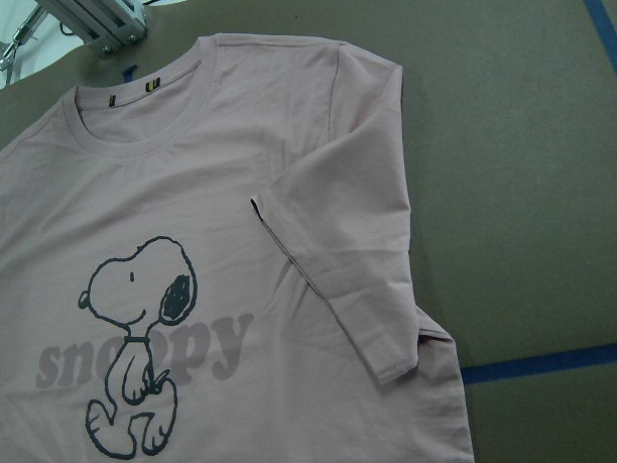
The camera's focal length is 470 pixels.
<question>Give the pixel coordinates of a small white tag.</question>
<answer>Small white tag not found.</answer>
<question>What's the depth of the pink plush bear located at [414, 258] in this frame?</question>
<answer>No pink plush bear in this image.</answer>
